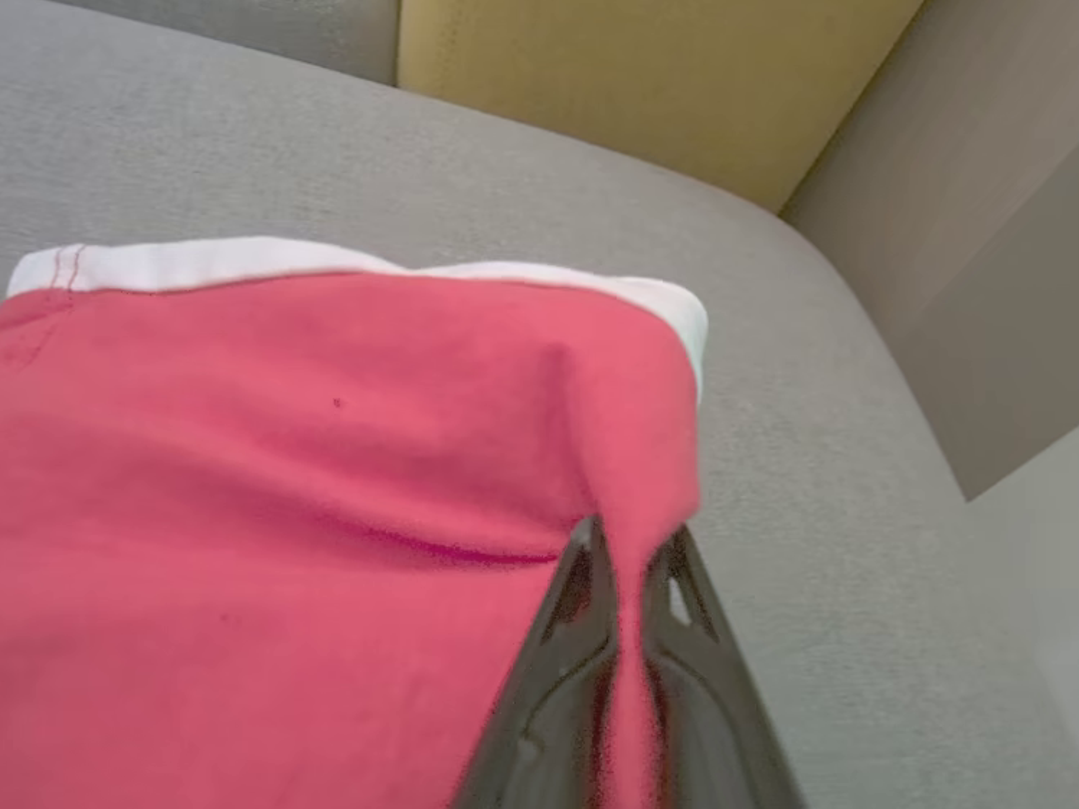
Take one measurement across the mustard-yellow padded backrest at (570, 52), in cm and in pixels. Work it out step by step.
Actual span ~ 30.1 cm
Opposite edges: (399, 52), (886, 52)
Span in the image = 886 - 399 = 487 px
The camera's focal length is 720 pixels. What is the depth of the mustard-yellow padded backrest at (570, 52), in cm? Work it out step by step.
Depth = focal length * actual span / span in the image = 720 * 30.1 / 487 = 44.5 cm
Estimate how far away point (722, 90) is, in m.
0.454
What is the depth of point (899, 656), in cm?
27.2
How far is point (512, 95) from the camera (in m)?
0.449
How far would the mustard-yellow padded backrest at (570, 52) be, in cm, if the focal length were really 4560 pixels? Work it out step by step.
Depth = focal length * actual span / span in the image = 4560 * 30.1 / 487 = 281.8 cm
